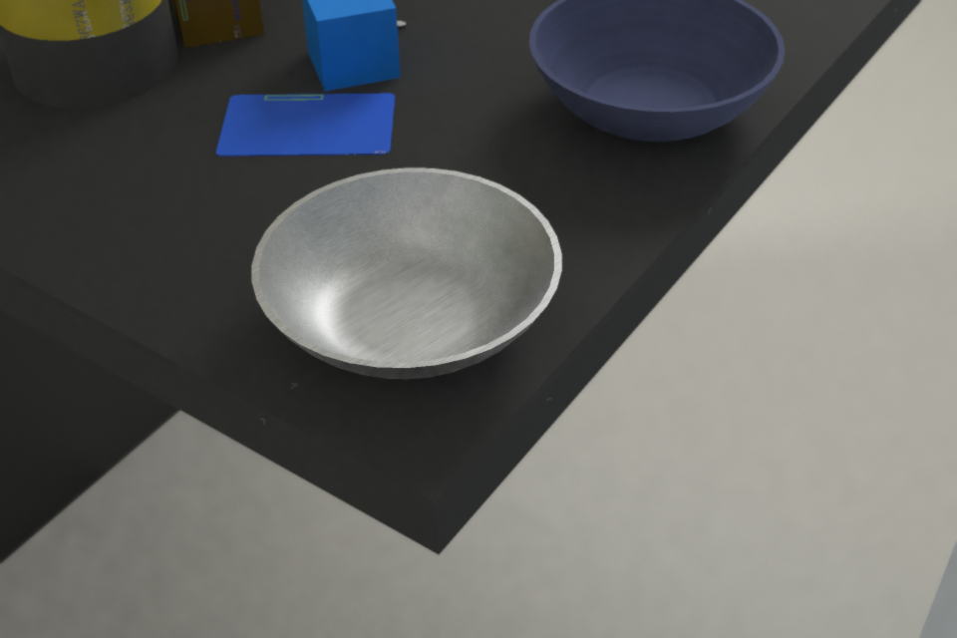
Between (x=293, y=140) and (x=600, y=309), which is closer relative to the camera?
(x=600, y=309)

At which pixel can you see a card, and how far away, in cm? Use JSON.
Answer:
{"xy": [307, 125], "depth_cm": 65.2}

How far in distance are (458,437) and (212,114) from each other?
0.851 ft

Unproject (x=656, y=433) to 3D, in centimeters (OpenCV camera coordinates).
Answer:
(23.7, 15.2, 171.6)

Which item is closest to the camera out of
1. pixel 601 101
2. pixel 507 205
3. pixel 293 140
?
pixel 507 205

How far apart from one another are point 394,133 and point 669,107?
5.52 inches

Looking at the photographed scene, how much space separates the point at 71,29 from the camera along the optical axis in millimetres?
637

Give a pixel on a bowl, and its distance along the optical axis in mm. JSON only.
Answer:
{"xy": [407, 271], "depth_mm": 562}

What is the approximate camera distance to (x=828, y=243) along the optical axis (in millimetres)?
2003

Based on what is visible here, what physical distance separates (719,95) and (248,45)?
25.9 centimetres

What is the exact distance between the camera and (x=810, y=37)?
710mm

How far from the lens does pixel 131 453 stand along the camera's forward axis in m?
1.70

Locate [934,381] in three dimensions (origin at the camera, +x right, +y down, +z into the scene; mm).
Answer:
(631, 86, 1780)

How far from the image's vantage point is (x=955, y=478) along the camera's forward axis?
5.416ft

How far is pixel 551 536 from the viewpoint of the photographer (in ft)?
5.22

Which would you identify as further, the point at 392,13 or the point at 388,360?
the point at 392,13

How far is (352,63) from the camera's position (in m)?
0.67

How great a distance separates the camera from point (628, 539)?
1586 mm

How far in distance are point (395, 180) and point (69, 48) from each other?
0.20m
